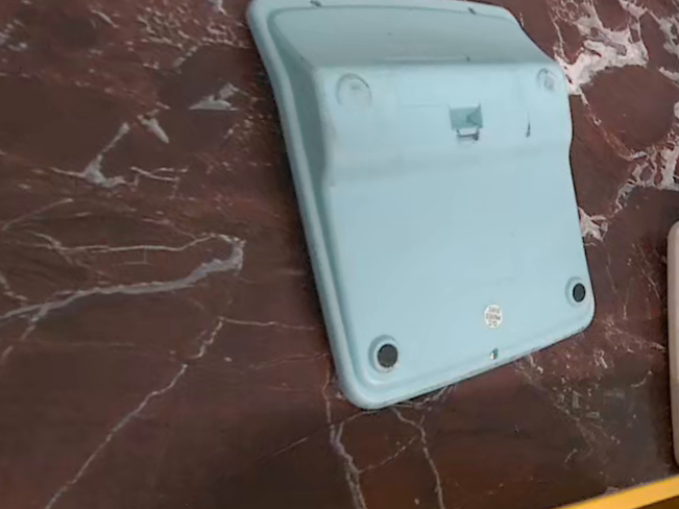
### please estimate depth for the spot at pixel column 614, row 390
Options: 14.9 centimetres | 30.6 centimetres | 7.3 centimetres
30.6 centimetres

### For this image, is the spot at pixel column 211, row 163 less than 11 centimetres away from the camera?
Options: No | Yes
No

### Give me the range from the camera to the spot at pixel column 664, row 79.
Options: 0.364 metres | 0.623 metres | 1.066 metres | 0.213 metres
0.364 metres

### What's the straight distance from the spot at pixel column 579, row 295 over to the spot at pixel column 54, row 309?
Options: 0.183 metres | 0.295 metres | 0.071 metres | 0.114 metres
0.183 metres

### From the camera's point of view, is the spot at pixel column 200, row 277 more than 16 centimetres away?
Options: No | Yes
Yes

